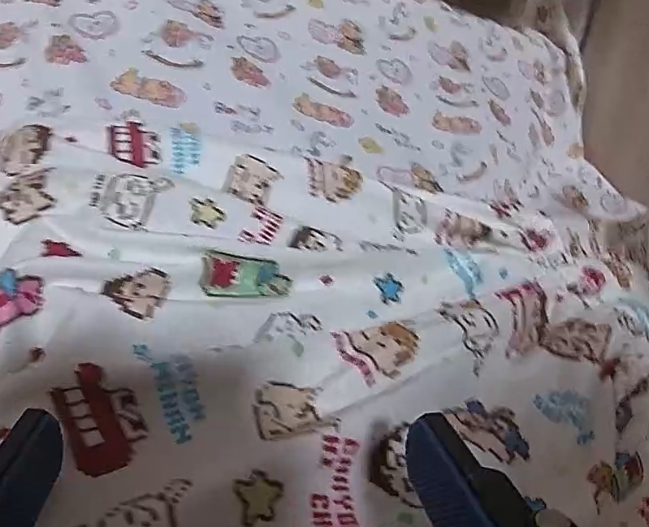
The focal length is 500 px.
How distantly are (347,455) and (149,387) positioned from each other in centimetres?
6.0

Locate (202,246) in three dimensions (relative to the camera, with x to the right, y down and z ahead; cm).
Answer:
(-4.6, -0.7, 18.5)

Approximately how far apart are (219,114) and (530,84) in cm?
38.6

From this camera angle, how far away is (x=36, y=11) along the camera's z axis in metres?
0.278

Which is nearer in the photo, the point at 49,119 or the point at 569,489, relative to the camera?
the point at 569,489

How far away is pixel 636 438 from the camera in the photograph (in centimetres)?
19.2

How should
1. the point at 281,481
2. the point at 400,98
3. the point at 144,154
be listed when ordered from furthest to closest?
the point at 400,98, the point at 144,154, the point at 281,481

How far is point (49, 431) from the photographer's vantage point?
0.093 m

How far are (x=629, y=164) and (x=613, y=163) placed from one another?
0.079 ft

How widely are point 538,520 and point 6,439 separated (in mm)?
105

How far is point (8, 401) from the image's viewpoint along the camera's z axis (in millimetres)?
112

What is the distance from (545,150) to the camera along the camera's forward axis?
0.522 metres

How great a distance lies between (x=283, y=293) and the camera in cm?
18.5

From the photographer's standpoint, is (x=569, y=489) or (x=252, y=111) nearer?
(x=569, y=489)

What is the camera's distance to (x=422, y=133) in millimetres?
399

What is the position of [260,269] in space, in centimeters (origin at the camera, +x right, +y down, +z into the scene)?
(-2.4, 0.2, 18.9)

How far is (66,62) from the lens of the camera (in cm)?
27.3

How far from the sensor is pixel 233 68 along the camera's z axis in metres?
0.332

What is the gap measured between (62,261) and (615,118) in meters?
0.616

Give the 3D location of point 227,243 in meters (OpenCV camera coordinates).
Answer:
(-0.038, -0.008, 0.192)

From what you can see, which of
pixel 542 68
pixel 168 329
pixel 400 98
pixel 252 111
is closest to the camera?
pixel 168 329

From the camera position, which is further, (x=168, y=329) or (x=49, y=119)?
(x=49, y=119)

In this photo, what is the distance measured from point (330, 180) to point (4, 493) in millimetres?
204
